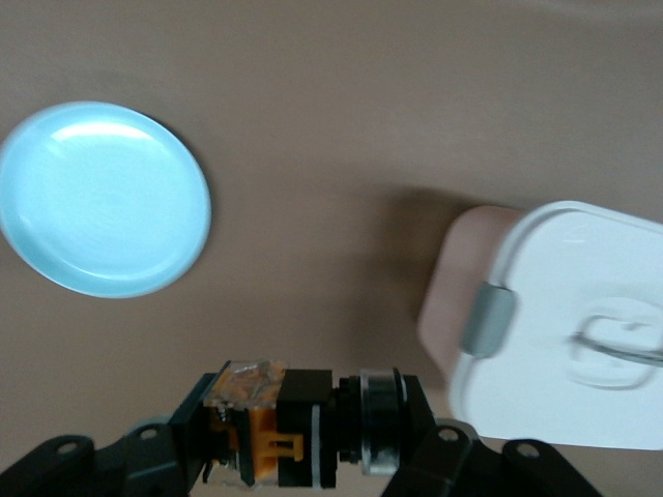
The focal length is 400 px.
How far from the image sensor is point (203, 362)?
0.464 meters

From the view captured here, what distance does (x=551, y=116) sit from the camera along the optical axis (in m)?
0.480

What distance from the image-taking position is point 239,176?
1.373 feet

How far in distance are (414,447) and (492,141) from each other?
0.433 meters

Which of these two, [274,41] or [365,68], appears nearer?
[274,41]

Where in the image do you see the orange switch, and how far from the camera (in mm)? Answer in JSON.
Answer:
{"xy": [300, 425], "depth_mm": 118}

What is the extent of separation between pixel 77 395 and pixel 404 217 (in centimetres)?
41.8

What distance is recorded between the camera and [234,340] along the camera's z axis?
0.465 metres

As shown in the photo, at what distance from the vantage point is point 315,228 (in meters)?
0.452

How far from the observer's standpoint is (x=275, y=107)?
408mm

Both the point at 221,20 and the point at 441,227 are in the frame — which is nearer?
the point at 221,20

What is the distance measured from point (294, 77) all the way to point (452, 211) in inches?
9.30

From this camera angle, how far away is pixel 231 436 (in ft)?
0.397

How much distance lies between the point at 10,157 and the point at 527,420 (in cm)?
53.7

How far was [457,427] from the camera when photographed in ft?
0.374

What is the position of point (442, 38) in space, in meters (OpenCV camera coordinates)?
(0.116, -0.230, 0.428)

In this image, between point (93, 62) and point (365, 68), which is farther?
point (365, 68)

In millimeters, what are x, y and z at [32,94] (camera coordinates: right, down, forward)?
(-272, -143, 359)
